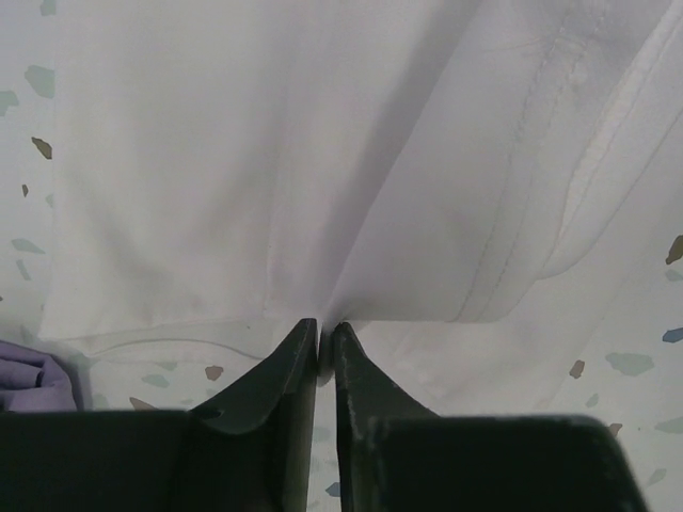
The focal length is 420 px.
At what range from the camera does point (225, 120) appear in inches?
6.32

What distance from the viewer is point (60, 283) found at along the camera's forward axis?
19.4cm

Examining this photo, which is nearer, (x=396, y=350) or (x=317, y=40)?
(x=317, y=40)

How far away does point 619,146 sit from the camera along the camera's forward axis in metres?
0.150

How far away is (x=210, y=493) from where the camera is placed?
42 millimetres

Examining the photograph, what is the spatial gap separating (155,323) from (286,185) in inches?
3.89

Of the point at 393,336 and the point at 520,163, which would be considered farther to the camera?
the point at 393,336

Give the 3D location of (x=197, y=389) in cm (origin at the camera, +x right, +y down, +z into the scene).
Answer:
(-7.9, 6.9, 21.7)

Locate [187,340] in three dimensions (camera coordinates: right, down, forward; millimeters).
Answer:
(-79, 40, 204)

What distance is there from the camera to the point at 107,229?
18.3cm

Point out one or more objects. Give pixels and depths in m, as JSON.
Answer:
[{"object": "lavender t-shirt", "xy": [30, 380], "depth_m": 0.203}]

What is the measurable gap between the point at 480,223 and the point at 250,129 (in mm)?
98

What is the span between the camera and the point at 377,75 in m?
0.148

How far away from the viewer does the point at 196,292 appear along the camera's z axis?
0.193 metres

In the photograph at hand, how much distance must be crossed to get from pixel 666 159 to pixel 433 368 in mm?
125

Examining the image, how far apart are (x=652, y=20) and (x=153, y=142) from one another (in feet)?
0.601

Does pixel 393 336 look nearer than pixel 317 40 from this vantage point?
No

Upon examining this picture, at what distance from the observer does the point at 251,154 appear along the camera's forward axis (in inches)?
6.49
